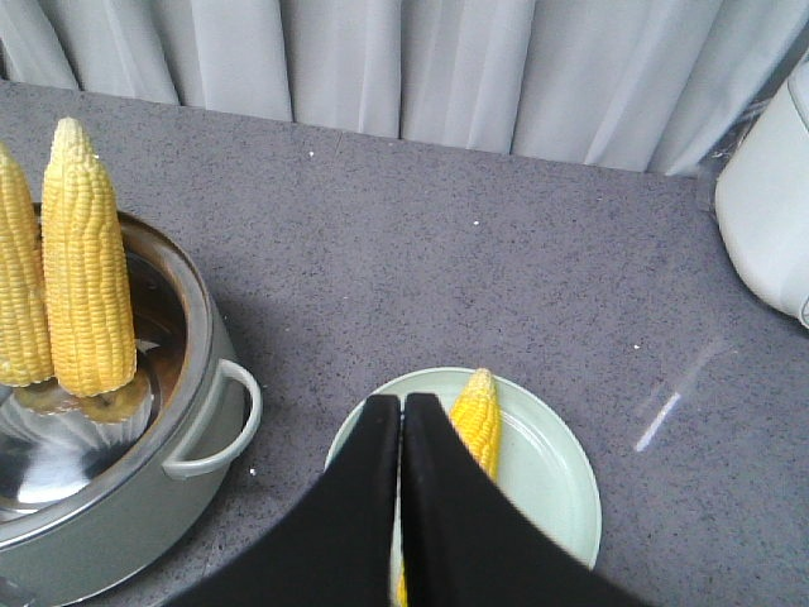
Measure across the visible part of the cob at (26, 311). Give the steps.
Actual span ≈ 13.6 cm
Edges: (26, 180), (26, 385)
Span in pixels = 385 − 180 = 205 px
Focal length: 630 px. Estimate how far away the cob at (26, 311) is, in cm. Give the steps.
Depth = focal length × actual span / span in pixels = 630 × 13.6 / 205 = 41.8 cm
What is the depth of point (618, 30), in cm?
60.8
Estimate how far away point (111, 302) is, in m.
0.412
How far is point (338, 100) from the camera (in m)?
0.707
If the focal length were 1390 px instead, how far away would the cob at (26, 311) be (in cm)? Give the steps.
Depth = focal length × actual span / span in pixels = 1390 × 13.6 / 205 = 92.2 cm
